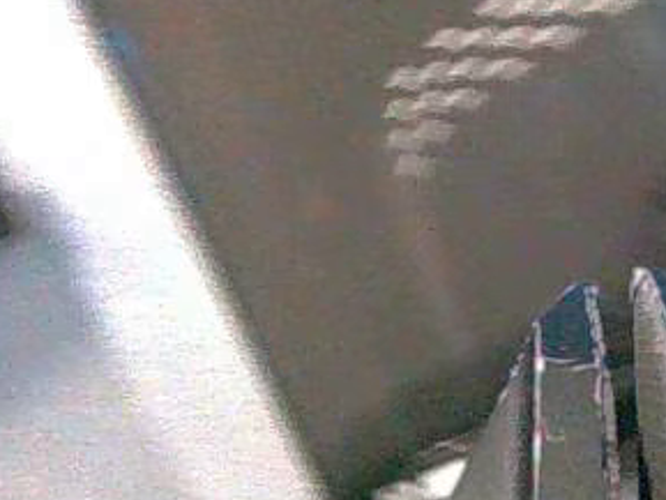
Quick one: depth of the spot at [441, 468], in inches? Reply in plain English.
The camera sees the spot at [441, 468] at a depth of 13.6in.

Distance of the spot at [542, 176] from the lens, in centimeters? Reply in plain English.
Relative to the camera, the spot at [542, 176] sits at a depth of 31.8cm.

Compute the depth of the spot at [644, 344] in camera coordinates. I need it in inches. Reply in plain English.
The z-distance from the camera to the spot at [644, 344] is 3.6in.

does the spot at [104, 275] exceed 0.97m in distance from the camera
No

